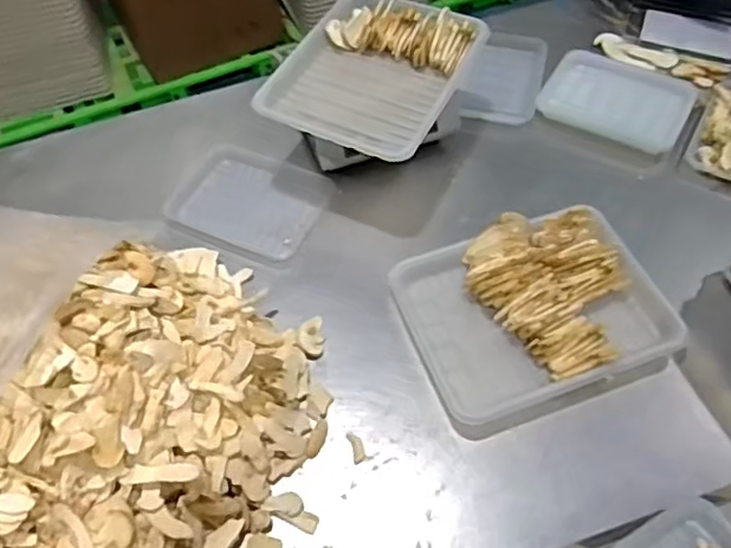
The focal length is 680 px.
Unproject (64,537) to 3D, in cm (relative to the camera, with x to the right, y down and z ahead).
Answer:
(-23.9, 20.9, 54.5)

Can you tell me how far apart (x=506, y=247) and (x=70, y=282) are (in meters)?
0.451

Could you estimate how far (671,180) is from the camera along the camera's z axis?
2.734 ft

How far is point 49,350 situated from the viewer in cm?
60.2

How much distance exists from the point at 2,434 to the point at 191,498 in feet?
0.525

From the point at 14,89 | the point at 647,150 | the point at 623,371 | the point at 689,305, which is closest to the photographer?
the point at 623,371

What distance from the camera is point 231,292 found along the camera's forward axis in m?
0.768

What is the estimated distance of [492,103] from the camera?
3.212ft

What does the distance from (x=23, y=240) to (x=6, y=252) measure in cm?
1.9

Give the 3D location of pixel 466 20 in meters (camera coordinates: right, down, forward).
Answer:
(0.125, -0.314, 0.842)

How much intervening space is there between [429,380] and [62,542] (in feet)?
1.186

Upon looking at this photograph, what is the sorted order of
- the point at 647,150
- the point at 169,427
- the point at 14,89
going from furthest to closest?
the point at 14,89 → the point at 647,150 → the point at 169,427

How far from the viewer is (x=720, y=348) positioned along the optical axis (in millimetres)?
746

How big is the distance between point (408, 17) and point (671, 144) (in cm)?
37.4

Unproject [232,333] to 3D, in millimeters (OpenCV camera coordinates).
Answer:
(-133, 59, 685)

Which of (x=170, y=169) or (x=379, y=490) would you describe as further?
(x=170, y=169)

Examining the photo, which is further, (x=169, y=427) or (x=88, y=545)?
(x=169, y=427)

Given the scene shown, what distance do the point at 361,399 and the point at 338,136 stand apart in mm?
299

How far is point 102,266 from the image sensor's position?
27.42 inches

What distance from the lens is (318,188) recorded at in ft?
2.817

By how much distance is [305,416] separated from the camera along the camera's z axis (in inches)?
26.94

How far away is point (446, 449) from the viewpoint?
0.664m

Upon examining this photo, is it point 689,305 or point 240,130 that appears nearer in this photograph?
point 689,305
